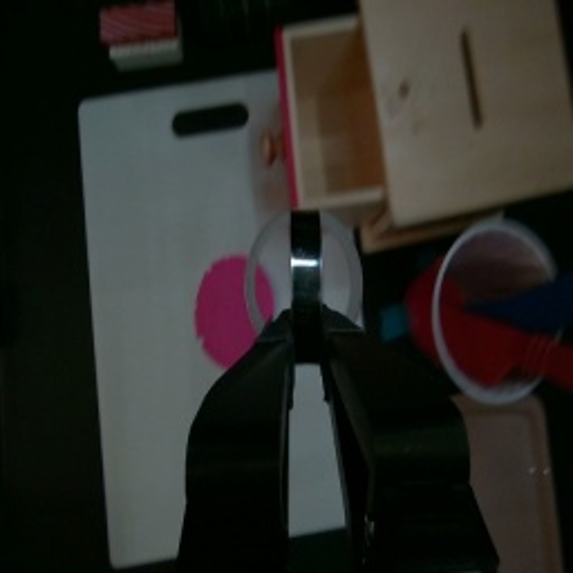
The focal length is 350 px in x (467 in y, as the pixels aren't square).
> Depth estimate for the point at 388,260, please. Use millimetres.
About 377 millimetres.
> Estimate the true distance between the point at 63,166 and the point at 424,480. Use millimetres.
Around 427 millimetres, point to point.
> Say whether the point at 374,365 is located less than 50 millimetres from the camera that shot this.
Nope.
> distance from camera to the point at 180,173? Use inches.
Depth: 15 inches.
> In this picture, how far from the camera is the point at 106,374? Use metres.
Somewhere near 0.36 metres.
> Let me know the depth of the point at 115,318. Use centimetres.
36 centimetres, roughly.
